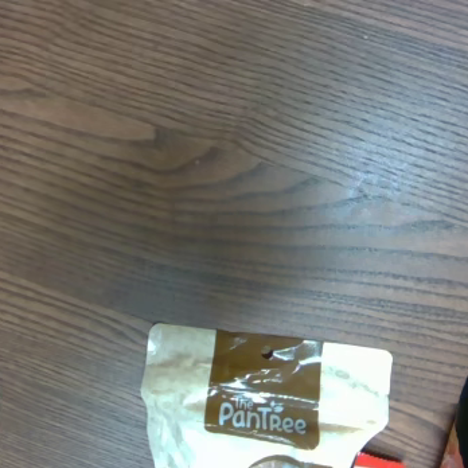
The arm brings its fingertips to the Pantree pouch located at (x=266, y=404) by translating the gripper 1 inch to the right, 5 inches down and 5 inches forward.
